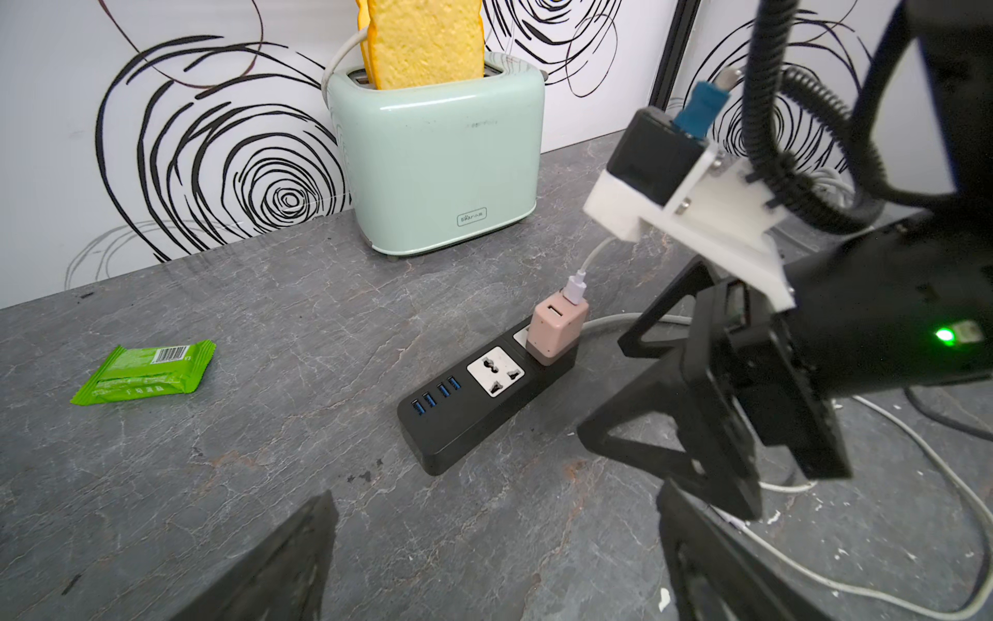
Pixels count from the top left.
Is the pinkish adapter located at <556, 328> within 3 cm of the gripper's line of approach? No.
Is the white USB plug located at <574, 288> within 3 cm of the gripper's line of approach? No.
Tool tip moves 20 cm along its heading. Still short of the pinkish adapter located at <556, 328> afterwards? No.
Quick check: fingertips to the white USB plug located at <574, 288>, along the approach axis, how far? 171 mm.
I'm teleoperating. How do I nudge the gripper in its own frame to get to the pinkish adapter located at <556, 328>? Right by 45 mm, then down by 33 mm, then forward by 154 mm.
